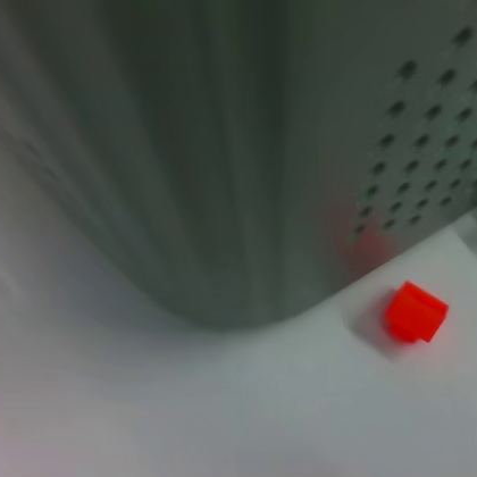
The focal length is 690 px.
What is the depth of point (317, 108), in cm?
9.6
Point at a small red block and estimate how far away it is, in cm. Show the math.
Pixel: (413, 315)
Endpoints: (391, 303), (437, 331)
Size in the image = √((437 - 391)² + (331 - 303)²) = 54 px
Actual size ≈ 1.5 cm
Distance = focal length · actual size / size in the image = 690 · 1.5 / 54 = 19.2 cm
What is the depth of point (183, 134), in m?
0.091
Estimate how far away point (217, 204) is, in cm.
11.3
